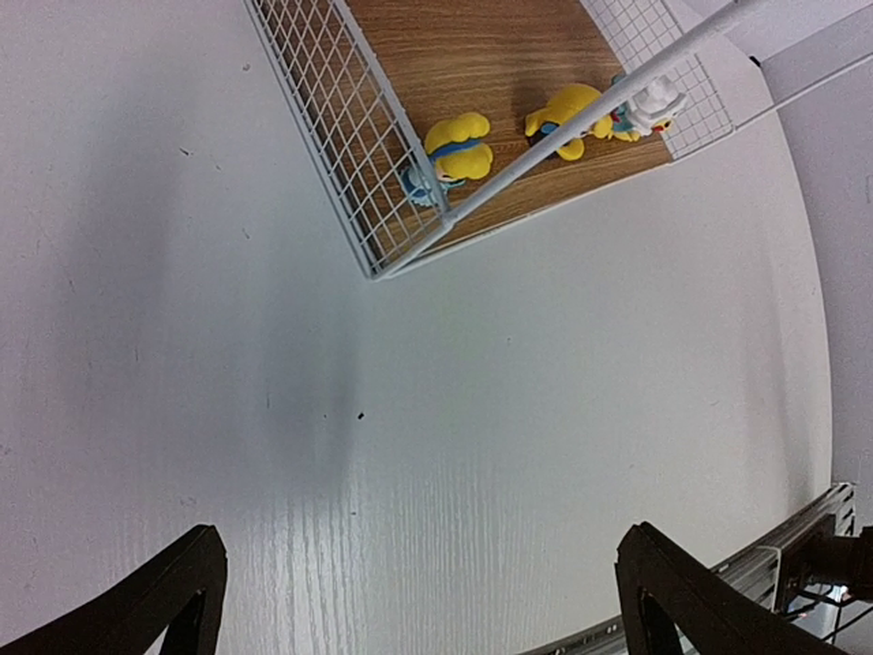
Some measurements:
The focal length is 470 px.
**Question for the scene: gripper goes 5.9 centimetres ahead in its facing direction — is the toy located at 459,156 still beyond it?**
yep

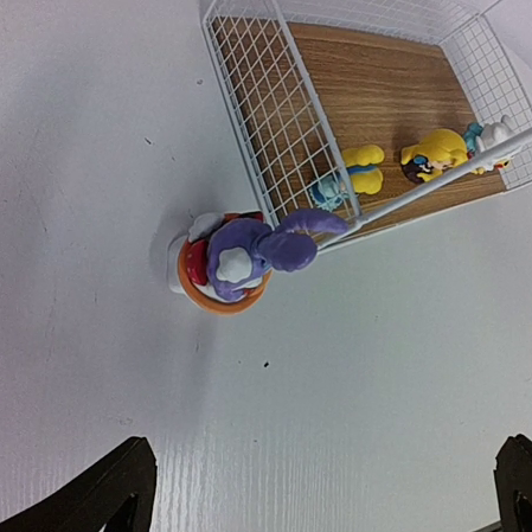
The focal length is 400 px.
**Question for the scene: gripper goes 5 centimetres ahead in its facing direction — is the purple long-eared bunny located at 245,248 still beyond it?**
yep

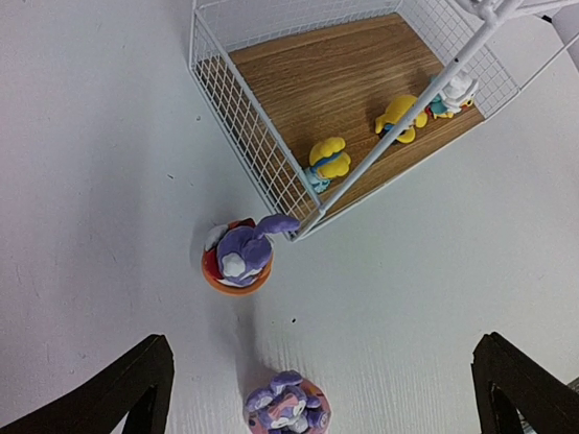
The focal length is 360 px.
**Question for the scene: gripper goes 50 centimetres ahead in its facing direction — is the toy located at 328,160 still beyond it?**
nope

